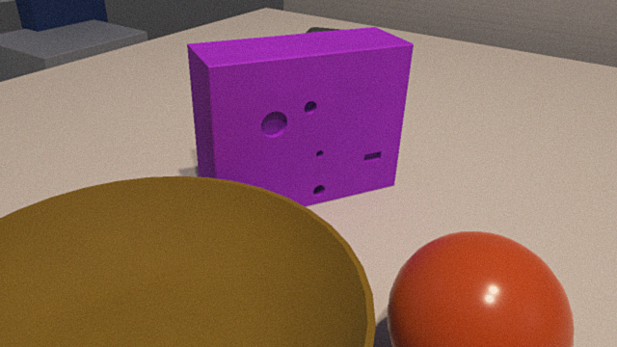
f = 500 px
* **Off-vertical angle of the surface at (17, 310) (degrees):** 57°
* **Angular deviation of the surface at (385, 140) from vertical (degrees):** 0°
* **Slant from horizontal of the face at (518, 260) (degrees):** 12°
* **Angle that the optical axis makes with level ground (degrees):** 30°
